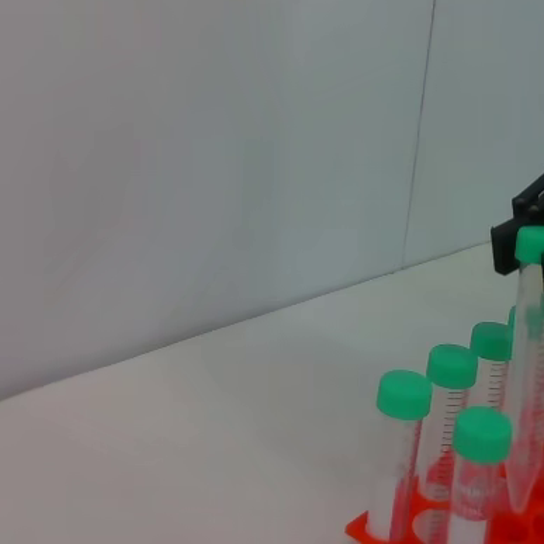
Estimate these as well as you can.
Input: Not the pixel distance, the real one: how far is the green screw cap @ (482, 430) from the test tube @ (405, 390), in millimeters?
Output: 35 mm
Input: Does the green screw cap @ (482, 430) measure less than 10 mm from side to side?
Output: no
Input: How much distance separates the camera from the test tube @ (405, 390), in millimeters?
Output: 324 mm
